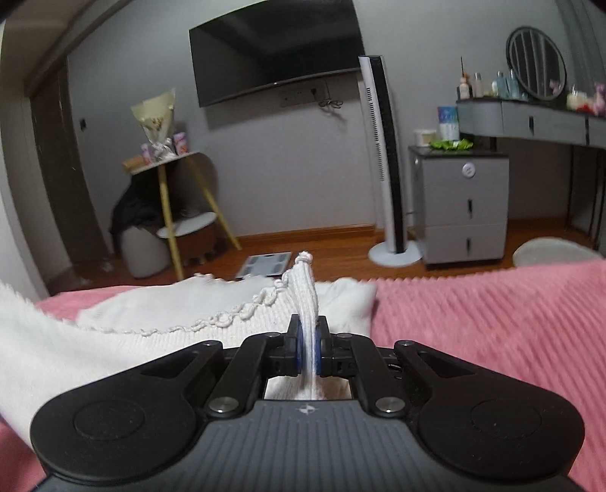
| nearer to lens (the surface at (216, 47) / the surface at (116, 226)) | The surface at (216, 47). |
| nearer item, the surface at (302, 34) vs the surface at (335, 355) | The surface at (335, 355). |
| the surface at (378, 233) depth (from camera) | 153 cm. |
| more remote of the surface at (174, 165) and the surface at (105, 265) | The surface at (105, 265). |
